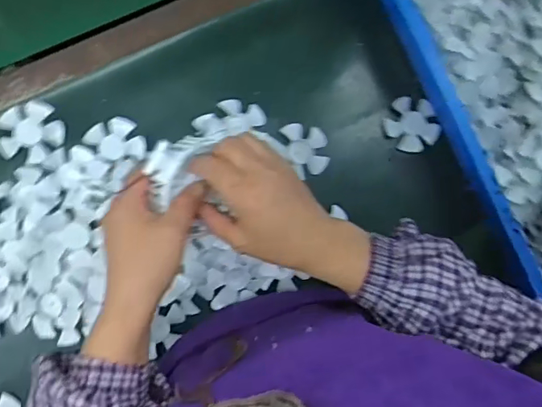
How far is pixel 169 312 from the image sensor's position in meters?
0.65

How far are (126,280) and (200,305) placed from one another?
26.2cm

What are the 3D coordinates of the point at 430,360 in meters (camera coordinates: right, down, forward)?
(0.105, 0.103, 0.338)

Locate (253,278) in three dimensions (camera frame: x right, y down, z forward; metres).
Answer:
(-0.022, 0.097, 0.664)

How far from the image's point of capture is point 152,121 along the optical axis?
2.160 feet

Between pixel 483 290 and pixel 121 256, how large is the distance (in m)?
0.30

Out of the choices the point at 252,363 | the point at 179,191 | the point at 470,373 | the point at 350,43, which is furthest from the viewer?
the point at 350,43

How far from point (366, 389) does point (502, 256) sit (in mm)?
447

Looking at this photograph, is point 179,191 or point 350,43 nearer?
point 179,191

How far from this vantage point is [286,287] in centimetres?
67.5

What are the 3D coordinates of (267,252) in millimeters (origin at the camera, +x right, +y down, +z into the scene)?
(-3, 40, 415)

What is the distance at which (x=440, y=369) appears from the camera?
0.32 meters

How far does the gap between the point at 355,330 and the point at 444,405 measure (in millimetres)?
112

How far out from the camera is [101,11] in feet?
2.16

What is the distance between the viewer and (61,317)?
2.039 feet

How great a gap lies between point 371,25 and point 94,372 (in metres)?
0.54

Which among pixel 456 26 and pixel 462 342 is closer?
pixel 462 342

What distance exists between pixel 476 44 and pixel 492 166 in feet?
0.54

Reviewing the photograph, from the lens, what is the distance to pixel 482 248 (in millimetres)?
722

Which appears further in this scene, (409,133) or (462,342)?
(409,133)

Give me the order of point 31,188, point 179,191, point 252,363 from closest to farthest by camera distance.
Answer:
point 252,363 < point 179,191 < point 31,188

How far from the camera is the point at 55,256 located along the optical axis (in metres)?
0.61

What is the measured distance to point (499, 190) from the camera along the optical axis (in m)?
0.65
